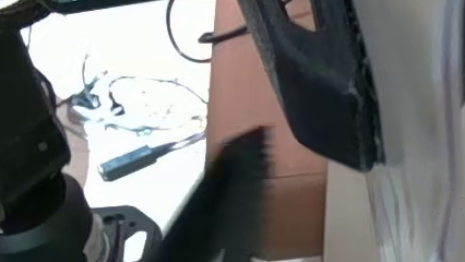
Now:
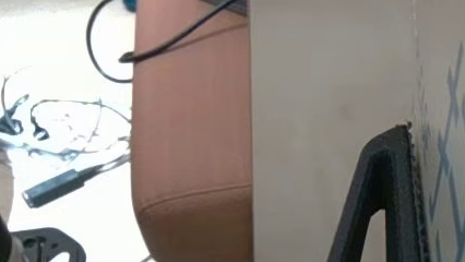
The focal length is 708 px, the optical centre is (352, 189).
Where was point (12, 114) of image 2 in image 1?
[91, 88]
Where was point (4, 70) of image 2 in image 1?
[86, 47]
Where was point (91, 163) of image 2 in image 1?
[164, 140]
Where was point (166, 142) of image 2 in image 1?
[243, 125]
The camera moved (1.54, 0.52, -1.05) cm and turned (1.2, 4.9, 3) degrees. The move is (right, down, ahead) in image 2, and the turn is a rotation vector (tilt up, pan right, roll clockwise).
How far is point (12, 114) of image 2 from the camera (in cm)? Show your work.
Match in image 1: (91, 88)
Lens distortion: small
With the camera's turn undone = (91, 88) rotated by (-1.2, -4.9, -3) degrees = (16, 116)
Parallax in x = 16 - 12 = 4 px, too small to triangulate
Estimated depth: about 150.1 cm
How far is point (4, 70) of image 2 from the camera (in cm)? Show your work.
Match in image 1: (86, 47)
Lens distortion: small
With the camera's turn undone = (86, 47) rotated by (-1.2, -4.9, -3) degrees = (9, 74)
Parallax in x = 9 - 4 = 5 px, too small to triangulate
Estimated depth: about 162.2 cm
